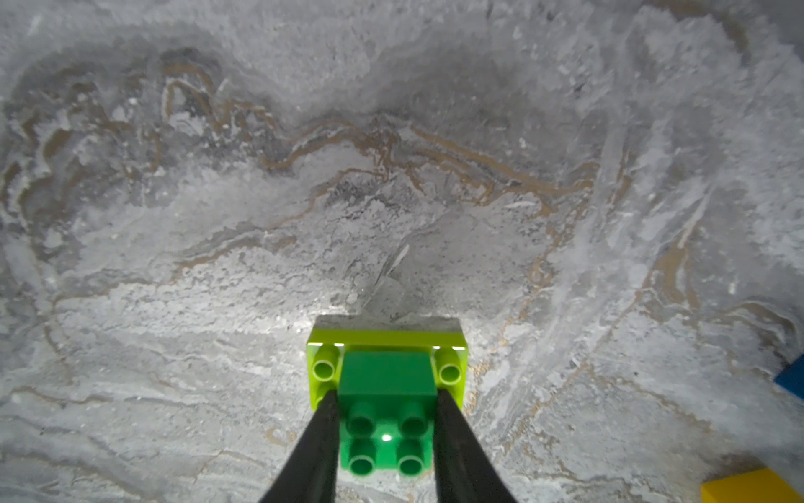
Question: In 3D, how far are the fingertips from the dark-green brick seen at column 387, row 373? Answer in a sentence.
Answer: Measured from the fingertips, the dark-green brick seen at column 387, row 373 is 13 millimeters away.

